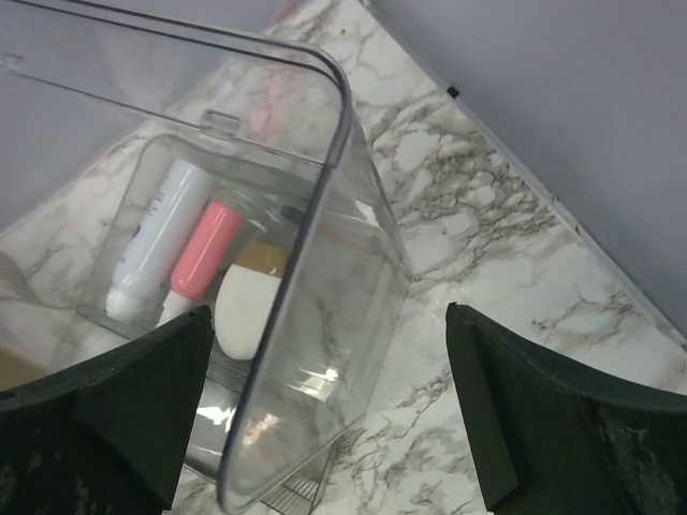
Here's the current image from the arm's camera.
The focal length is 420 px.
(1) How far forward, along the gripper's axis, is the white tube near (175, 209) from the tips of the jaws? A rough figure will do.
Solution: around 0.19 m
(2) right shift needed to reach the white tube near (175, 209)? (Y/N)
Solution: N
